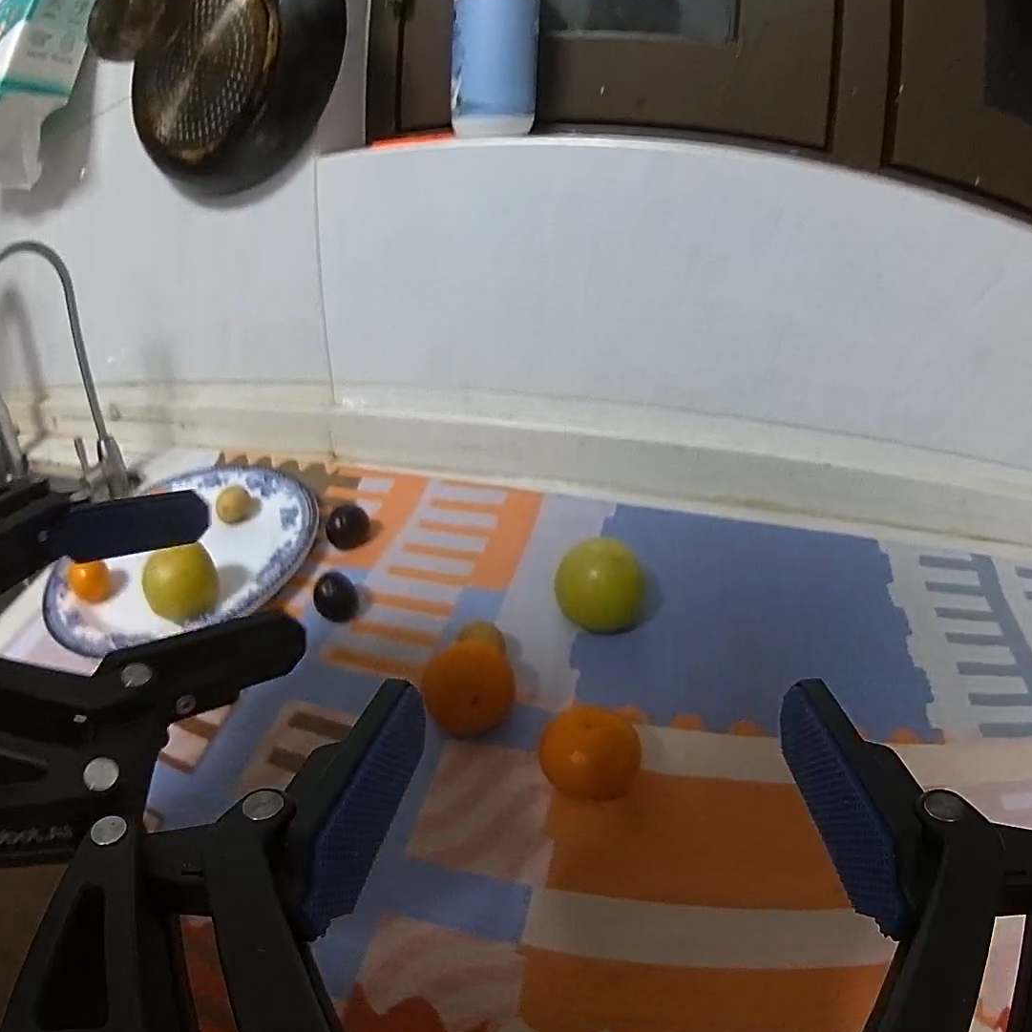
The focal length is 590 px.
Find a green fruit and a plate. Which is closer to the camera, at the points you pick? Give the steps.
Green fruit: pixel (600, 584), depth ~ 29.0 cm
Plate: pixel (296, 537), depth ~ 34.0 cm
Depths: 29.0 < 34.0
Closer: green fruit
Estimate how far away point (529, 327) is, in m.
0.390
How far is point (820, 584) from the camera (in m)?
0.347
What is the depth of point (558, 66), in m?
0.337
